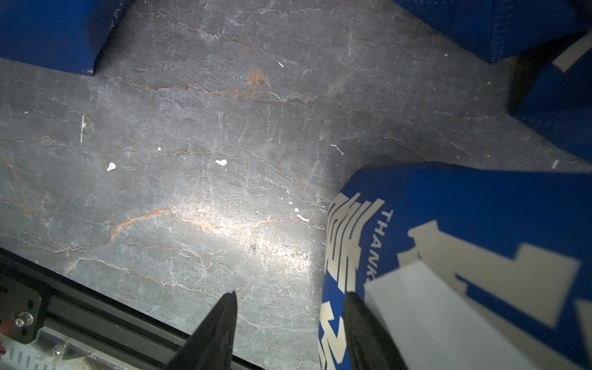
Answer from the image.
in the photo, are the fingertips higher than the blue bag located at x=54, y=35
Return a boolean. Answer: False
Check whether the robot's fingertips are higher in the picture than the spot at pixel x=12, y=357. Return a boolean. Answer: True
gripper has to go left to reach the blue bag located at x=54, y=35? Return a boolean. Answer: True
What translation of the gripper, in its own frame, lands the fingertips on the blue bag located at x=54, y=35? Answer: Left 6.7 inches / up 4.4 inches / forward 4.4 inches
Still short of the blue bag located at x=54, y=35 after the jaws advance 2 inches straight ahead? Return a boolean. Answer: True
